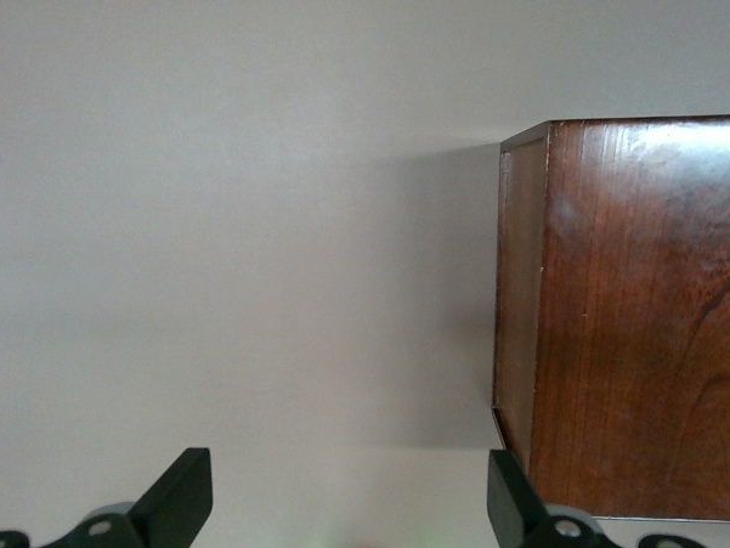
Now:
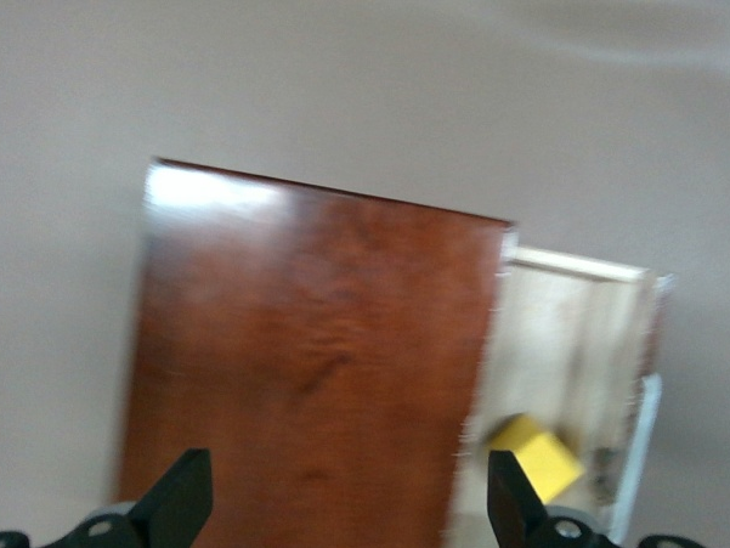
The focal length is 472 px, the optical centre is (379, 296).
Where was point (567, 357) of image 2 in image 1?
out of view
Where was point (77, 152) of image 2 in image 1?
[324, 136]
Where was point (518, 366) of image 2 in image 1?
out of view
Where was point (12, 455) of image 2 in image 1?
[315, 422]
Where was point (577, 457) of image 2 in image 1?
out of view
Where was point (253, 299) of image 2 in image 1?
[655, 235]
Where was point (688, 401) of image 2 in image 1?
out of view
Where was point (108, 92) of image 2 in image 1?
[344, 70]
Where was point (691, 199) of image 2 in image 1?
out of view
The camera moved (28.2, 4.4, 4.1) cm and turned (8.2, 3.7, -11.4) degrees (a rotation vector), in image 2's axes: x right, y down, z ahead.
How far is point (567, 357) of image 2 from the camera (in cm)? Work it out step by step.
In image 1: out of view, so can't triangulate
Estimated depth ≈ 42.5 cm
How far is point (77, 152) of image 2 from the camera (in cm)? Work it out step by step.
In image 1: (324, 136)
Lens distortion: small
Corrected for the turn = (324, 136) rotated by (-8.2, -3.7, 11.4) degrees = (321, 197)
Disparity in x = 321 - 77 = 244 px
Pixels from centre = 321 - 379 = -58 px
Depth = (focal length × move right - pixels from centre × move ahead) / disparity = (472 × 28.2 - (-58) × 4.1) / 244 = (13310.4 - (-237.8)) / 244 = 13548.2 / 244 = 55.5 cm
